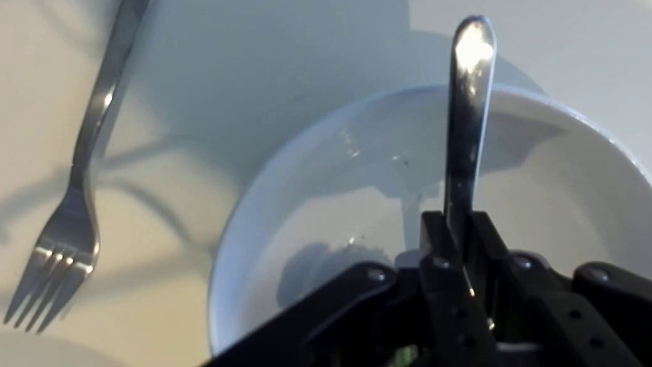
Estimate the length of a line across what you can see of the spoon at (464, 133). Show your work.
Physical size ≈ 1.2 cm
Endpoints: (447, 132), (484, 136)
Apparent size = sqrt((484 - 447)^2 + (136 - 132)^2) = 37 px
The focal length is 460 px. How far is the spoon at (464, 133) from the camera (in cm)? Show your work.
Depth = focal length * physical size / apparent size = 460 * 1.2 / 37 = 14.9 cm
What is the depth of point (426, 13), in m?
0.209
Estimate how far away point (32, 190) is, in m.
0.218
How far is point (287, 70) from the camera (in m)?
0.211
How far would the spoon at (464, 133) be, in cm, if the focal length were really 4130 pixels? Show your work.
Depth = focal length * physical size / apparent size = 4130 * 1.2 / 37 = 133.9 cm
